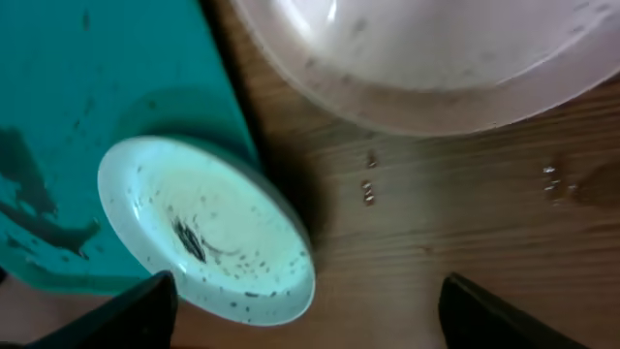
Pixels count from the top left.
My fingers reach the blue tray near [112, 74] once I move 13.3 cm left, 4.5 cm up and 14.7 cm forward.
The off-center distance of the white plate near [205, 222] from the gripper centerline is 8.7 cm left.
In this image, the depth of the white plate near [205, 222] is roughly 26.6 cm.
